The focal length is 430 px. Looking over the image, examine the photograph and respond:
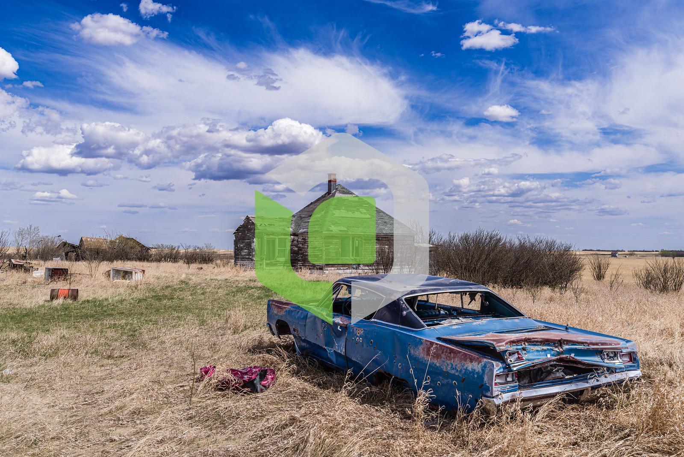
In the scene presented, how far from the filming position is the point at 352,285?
5.45 meters

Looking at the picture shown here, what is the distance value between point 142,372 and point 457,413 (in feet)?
14.7

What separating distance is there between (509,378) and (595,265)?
67.8 ft

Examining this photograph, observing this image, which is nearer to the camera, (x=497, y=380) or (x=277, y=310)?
(x=497, y=380)

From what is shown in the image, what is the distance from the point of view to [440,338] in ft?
12.8

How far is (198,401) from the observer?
4801mm

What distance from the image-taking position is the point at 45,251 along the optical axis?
31766mm

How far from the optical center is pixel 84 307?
1250cm

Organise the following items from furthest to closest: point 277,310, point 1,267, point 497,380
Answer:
point 1,267, point 277,310, point 497,380

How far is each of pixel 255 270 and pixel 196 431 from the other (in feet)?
77.4

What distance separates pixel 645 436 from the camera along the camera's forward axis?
137 inches

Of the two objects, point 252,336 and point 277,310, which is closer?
point 277,310

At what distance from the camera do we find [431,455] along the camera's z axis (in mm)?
3352

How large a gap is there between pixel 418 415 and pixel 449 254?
41.5ft

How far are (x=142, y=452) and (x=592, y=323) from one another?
7.29m

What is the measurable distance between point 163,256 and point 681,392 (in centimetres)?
3890

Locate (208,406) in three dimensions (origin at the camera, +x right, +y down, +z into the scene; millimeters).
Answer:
(-1450, 1939, 4633)

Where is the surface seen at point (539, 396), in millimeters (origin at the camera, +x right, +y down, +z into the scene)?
(1650, 1400, 3549)

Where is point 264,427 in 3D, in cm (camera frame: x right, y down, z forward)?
(-73, 188, 402)

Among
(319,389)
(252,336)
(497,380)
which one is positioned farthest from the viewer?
(252,336)

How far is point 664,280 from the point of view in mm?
14742

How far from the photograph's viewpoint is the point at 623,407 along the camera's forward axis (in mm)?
3865

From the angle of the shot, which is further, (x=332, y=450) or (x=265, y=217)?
(x=265, y=217)
